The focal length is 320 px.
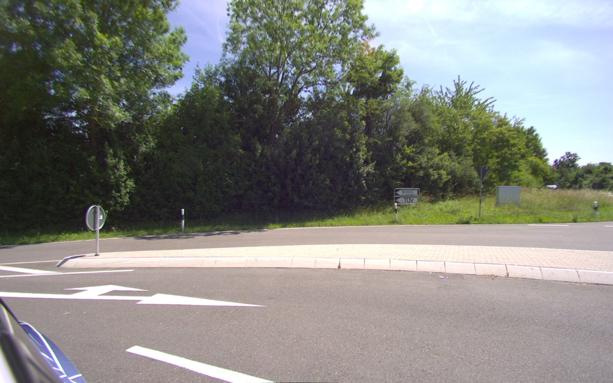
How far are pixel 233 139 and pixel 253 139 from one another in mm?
1431

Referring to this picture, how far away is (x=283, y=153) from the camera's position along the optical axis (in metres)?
17.3

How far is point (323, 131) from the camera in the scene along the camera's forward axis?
19.4 m

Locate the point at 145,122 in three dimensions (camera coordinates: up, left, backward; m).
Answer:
(3.98, 9.38, -19.14)

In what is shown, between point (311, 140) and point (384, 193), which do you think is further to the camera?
point (384, 193)

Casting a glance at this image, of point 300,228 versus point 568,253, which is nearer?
point 568,253

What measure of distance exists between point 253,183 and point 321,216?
4320 millimetres

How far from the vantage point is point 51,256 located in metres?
8.98

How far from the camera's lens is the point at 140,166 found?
16.1 m

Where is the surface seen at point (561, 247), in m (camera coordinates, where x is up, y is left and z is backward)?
(-1.47, -6.86, -8.41)

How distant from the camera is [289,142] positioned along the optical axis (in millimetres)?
16868

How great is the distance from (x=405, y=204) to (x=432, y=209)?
1.62 meters

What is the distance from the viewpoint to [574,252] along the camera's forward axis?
6835 millimetres

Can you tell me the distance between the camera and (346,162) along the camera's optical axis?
1852 centimetres

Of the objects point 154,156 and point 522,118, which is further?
point 522,118

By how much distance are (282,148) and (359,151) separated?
4947 mm

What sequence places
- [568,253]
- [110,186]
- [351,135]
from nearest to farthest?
[568,253], [110,186], [351,135]

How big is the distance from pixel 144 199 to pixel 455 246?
14.5 metres

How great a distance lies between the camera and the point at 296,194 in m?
18.3

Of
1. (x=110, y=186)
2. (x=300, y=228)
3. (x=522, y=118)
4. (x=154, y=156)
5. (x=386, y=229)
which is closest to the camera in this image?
(x=386, y=229)

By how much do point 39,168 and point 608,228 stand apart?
2460cm

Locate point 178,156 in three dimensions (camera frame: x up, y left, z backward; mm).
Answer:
(1798, 6662, -17181)

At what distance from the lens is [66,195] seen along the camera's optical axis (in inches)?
599
